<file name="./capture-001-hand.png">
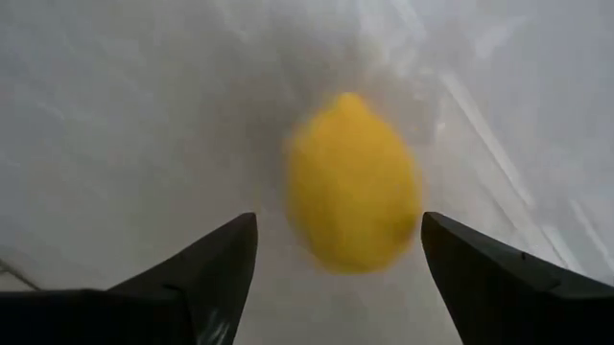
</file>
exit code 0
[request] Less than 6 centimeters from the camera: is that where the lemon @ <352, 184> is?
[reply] No
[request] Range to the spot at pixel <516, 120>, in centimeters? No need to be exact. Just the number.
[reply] 14
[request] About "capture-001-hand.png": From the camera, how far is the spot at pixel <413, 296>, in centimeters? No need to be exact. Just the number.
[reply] 18
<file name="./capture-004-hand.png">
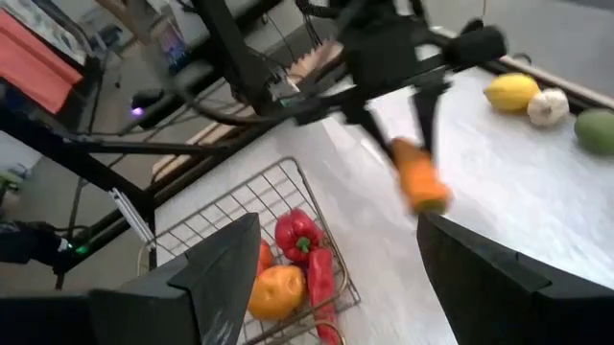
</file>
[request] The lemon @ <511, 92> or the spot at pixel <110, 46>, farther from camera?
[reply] spot at pixel <110, 46>
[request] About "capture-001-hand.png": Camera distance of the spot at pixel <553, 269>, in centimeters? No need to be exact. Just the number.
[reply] 7
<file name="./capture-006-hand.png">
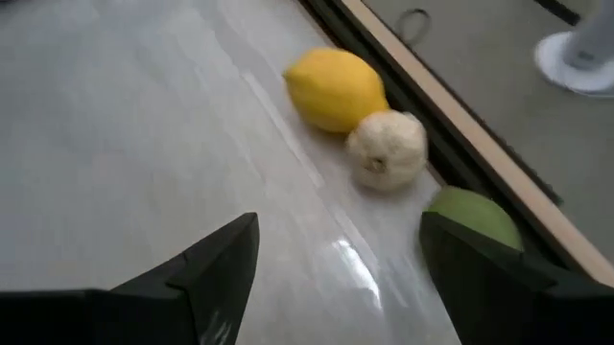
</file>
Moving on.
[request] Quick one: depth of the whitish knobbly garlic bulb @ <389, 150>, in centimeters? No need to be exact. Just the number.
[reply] 18
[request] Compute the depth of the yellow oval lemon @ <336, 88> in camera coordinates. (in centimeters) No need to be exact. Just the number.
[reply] 20
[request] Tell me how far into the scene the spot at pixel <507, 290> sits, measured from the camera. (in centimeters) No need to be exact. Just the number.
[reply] 6
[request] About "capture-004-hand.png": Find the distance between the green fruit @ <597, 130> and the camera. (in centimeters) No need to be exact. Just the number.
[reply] 38
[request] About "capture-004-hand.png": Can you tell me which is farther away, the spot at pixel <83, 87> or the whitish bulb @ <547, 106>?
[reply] spot at pixel <83, 87>
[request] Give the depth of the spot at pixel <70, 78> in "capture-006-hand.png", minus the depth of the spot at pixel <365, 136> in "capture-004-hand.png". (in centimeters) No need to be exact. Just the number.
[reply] -30
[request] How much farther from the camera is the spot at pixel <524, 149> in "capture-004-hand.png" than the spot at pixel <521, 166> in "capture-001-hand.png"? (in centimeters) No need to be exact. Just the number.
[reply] 30
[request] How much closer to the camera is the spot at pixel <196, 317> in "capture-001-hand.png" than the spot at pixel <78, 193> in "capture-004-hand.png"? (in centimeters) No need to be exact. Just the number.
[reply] 268
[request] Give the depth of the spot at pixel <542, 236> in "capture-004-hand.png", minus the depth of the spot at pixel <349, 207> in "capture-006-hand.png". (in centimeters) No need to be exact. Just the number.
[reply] 16
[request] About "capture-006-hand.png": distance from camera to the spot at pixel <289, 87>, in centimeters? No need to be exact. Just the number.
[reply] 22
